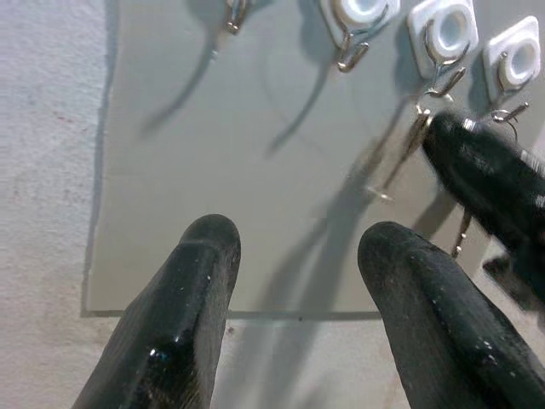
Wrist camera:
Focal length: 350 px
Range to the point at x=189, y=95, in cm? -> 16.9cm
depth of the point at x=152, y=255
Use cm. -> 19.1cm
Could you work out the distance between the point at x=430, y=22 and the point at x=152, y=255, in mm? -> 201mm
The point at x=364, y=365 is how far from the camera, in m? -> 0.289m
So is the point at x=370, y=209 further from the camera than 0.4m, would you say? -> no
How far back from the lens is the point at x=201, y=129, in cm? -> 17.6cm
